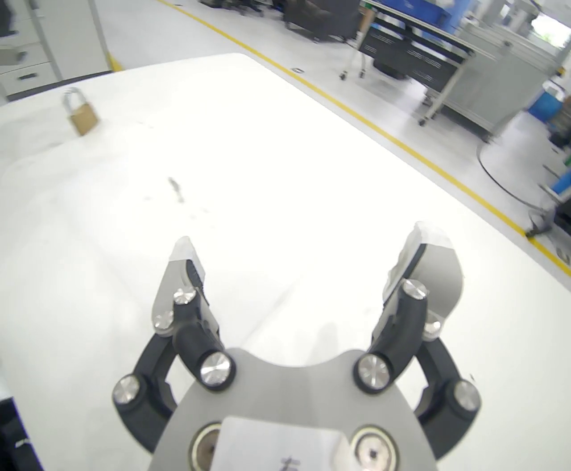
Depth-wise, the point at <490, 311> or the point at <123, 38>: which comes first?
point at <490, 311>
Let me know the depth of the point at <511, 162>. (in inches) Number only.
81.9
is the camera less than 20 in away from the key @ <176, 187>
Yes.
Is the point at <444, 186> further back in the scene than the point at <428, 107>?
No.
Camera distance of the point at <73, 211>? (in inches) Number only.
9.4
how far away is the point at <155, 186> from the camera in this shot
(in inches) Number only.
11.0
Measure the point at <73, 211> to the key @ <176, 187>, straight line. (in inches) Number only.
4.9
